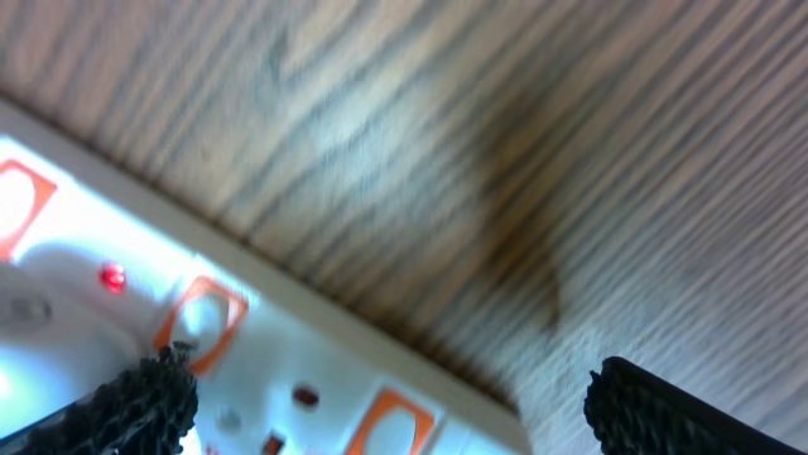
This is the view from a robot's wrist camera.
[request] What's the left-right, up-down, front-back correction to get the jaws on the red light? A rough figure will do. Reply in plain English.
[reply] Go 0.07 meters to the left, 0.02 meters up and 0.01 meters forward.
